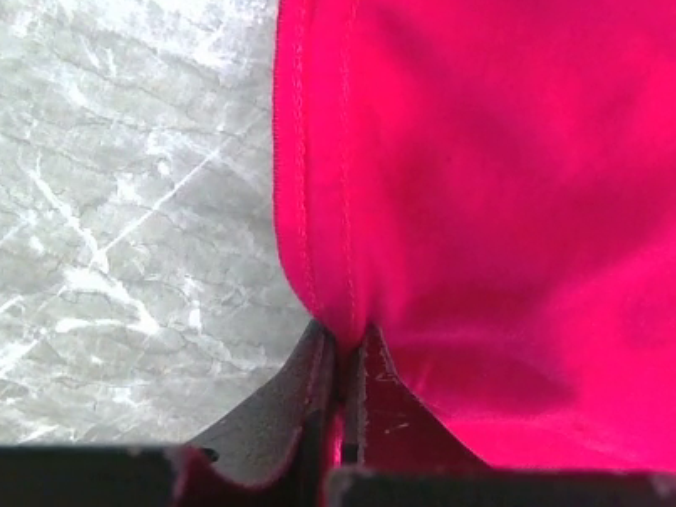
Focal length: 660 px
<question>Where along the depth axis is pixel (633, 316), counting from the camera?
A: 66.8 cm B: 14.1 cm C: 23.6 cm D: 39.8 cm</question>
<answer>B</answer>
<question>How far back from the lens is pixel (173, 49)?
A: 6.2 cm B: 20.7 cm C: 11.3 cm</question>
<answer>C</answer>
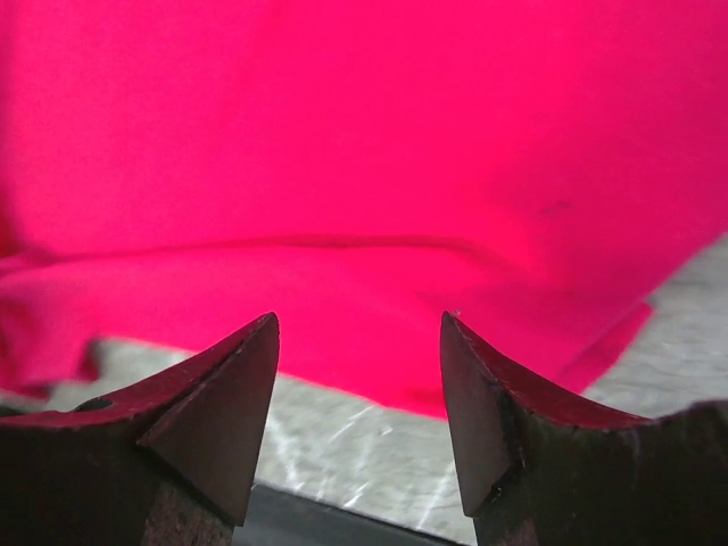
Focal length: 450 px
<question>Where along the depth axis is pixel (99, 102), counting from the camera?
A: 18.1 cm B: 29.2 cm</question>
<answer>B</answer>
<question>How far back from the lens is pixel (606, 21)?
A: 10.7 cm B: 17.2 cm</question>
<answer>B</answer>
